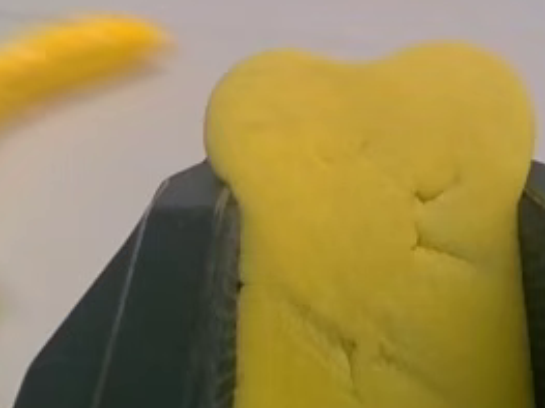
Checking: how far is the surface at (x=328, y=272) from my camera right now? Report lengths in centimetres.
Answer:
8.4
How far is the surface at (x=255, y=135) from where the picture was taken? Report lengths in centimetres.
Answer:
9.2
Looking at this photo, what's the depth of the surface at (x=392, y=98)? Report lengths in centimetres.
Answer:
9.3
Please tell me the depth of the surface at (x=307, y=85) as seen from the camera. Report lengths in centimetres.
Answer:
9.4
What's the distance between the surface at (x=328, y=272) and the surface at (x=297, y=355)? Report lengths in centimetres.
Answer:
0.9
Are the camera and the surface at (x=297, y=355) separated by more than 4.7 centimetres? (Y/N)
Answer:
Y
